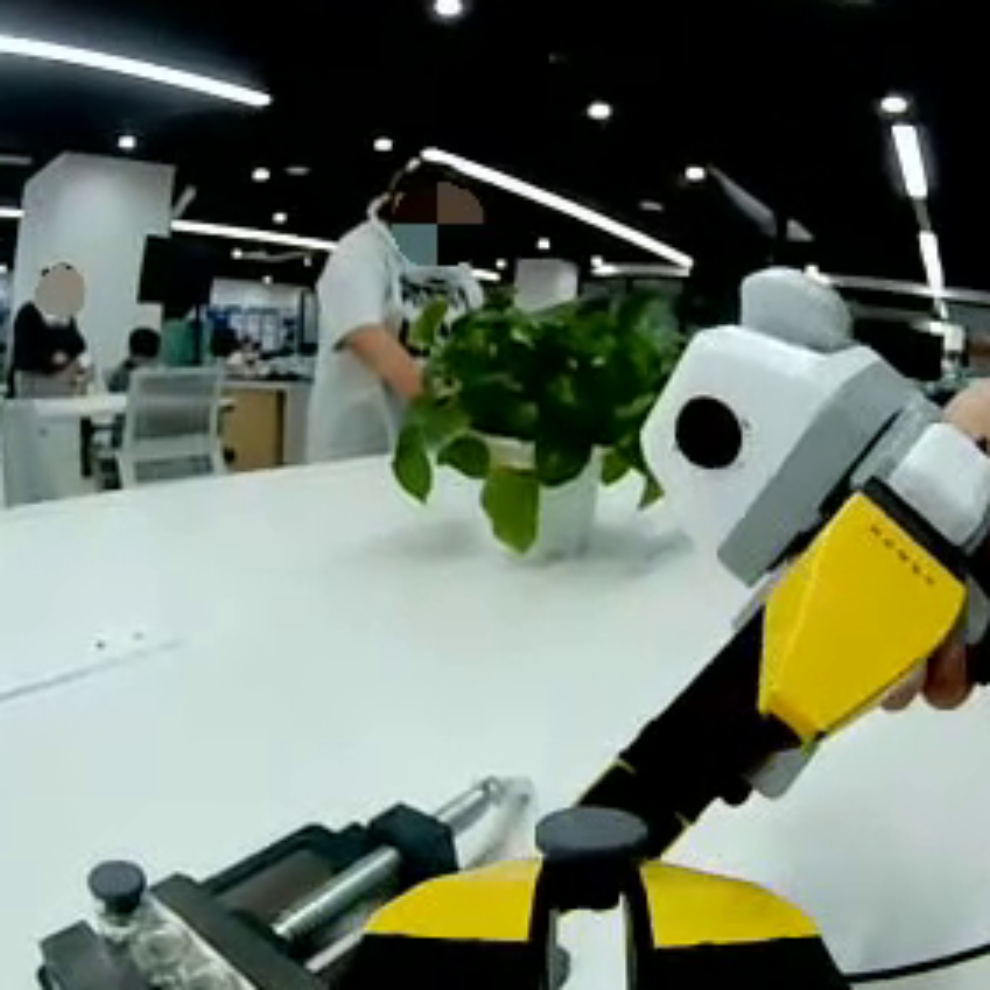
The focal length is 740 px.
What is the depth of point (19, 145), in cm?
362.7
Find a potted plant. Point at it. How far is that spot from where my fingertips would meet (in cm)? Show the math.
Where the fingertips would meet: at (596, 897), depth ≈ 11.6 cm
Potted plant: at (536, 400), depth ≈ 73.6 cm
Forward = object depth - fingertip depth = 73.6 - 11.6 = 62.0 cm
Right of the fingertips ≈ -4.2 cm
Down from the fingertips ≈ -20.9 cm
Distance = √(forward² + right² + down²) = √(62.0² + (-4.2)² + (-20.9)²) = 65.6 cm
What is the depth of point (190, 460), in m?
2.928
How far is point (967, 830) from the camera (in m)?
0.333
